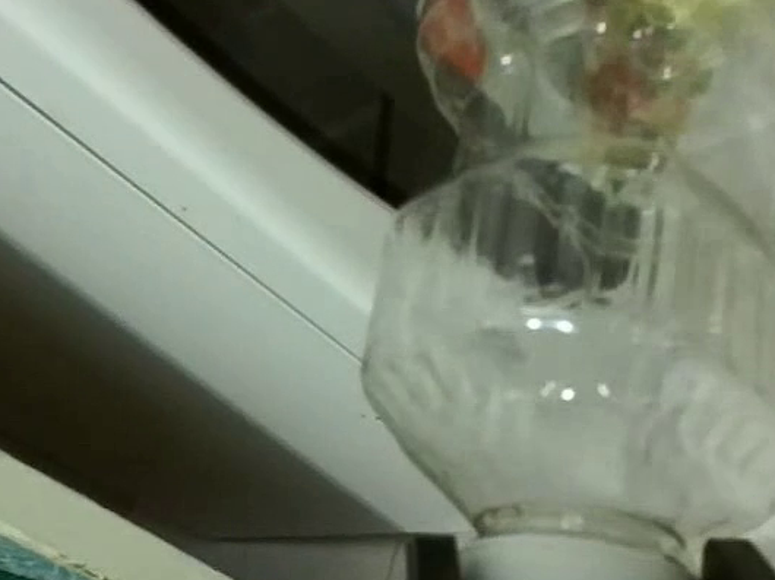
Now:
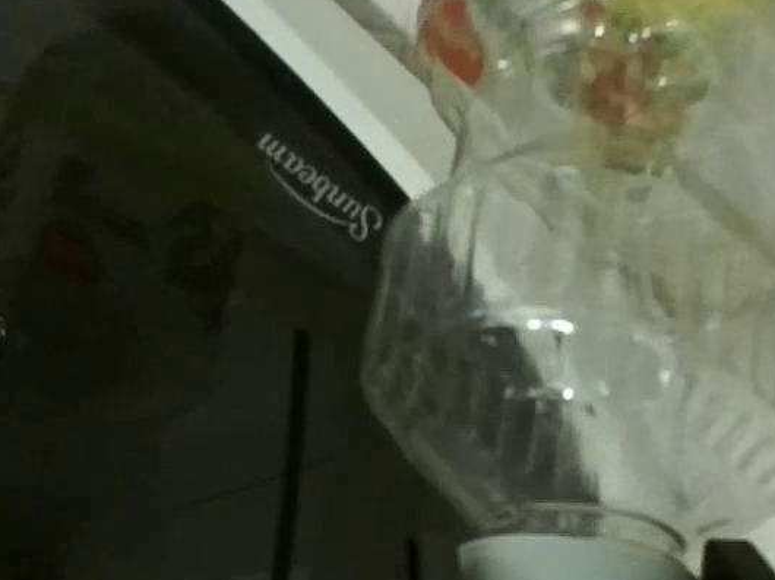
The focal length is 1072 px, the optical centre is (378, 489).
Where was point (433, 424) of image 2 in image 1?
moved
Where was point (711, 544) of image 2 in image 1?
on the gripper
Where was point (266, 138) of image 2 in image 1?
out of view
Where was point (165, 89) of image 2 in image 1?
out of view
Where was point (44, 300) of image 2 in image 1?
out of view
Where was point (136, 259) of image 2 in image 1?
out of view
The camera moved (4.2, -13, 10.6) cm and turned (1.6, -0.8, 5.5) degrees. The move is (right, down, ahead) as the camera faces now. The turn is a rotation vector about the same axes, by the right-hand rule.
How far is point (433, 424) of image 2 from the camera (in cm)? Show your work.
In image 1: it moved, so can't triangulate
Depth ≈ 16.7 cm
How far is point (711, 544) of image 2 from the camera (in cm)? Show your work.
In image 1: it moves with the camera, so can't triangulate
Depth ≈ 16.2 cm
